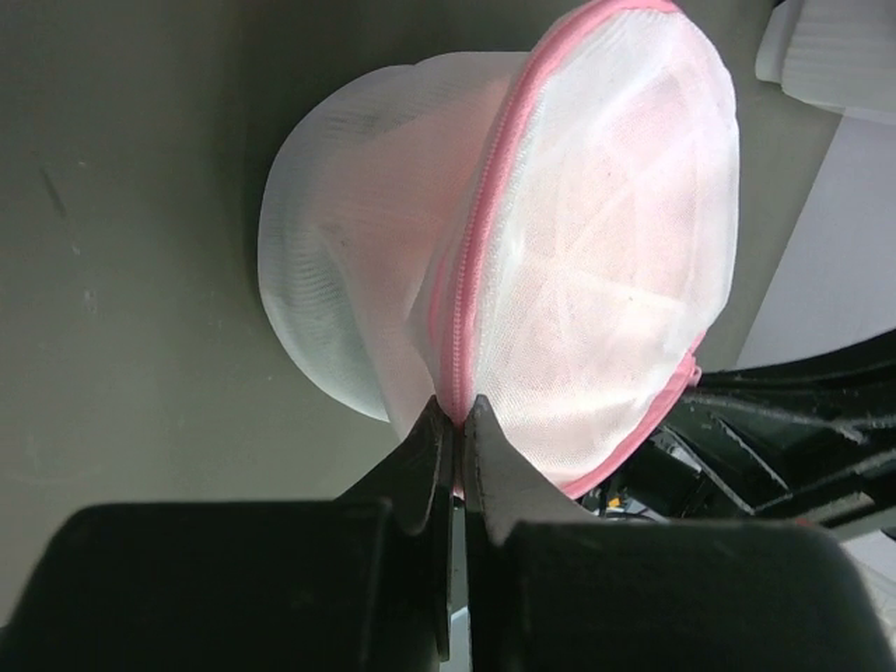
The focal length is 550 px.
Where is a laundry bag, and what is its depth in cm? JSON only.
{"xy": [518, 276], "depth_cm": 16.0}
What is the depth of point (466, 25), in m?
0.240
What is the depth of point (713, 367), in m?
0.701
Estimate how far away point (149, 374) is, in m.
0.207
